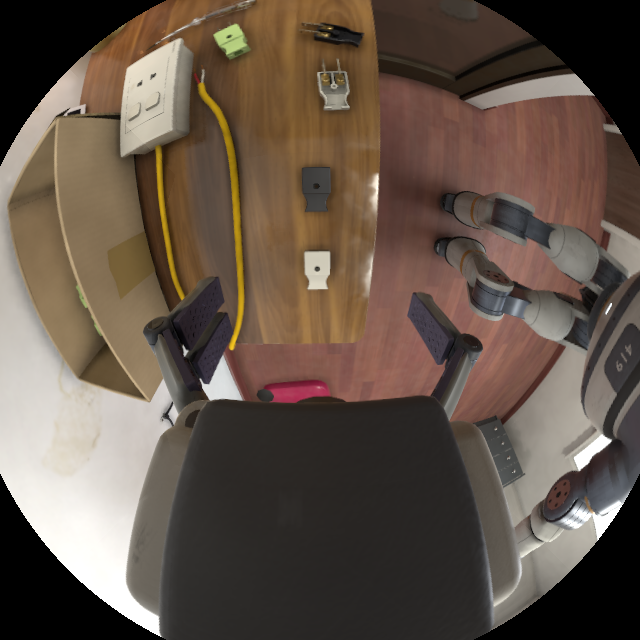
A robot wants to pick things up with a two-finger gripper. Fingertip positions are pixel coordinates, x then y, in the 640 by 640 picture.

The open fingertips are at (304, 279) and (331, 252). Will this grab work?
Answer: No

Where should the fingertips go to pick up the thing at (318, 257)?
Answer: [[295, 270], [340, 270]]

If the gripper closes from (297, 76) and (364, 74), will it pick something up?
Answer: Yes

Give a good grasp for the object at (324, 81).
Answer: [[305, 90], [360, 89]]

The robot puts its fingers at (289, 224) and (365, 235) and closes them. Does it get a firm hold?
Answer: No

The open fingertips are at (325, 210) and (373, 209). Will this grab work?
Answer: No

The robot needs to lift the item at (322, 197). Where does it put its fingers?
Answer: [[291, 190], [342, 190]]

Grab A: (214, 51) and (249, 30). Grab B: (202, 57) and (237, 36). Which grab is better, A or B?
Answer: A

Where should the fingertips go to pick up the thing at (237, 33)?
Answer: [[212, 55], [257, 34]]

